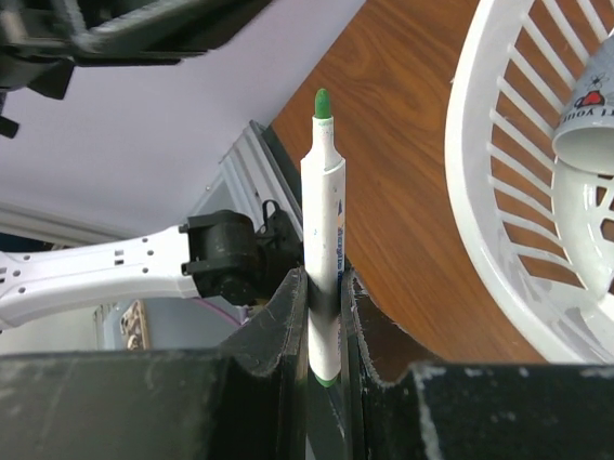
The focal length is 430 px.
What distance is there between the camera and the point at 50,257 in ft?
1.361

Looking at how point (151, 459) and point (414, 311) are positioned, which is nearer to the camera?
point (151, 459)

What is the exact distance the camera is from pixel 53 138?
1.988 feet

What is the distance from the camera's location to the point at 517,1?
25.2cm

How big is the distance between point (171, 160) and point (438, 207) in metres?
0.457

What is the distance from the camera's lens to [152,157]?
0.685 meters

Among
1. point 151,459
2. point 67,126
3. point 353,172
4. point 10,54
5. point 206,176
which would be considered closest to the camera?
point 151,459

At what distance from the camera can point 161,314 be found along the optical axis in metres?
0.751

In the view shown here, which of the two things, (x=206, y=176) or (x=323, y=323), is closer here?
(x=323, y=323)

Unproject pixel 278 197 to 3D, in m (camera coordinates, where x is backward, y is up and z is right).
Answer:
(-0.606, 0.046, -0.039)

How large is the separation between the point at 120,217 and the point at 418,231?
1.754ft

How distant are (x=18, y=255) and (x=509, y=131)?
1.442 feet

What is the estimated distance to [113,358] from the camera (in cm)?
3.5

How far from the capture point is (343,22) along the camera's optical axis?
0.633 metres

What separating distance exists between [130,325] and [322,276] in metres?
0.754

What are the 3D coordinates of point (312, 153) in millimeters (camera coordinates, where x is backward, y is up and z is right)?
(-117, 21, 2)

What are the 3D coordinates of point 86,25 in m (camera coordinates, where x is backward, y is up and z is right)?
(-0.133, 0.063, -0.068)

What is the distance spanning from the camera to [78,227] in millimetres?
709

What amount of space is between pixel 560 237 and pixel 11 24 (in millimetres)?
335

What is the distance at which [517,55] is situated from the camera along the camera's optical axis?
0.261m

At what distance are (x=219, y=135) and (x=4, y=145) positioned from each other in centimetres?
29.0

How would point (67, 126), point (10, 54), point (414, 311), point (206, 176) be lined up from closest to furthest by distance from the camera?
point (10, 54) → point (414, 311) → point (67, 126) → point (206, 176)

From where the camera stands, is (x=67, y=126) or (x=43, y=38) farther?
(x=67, y=126)
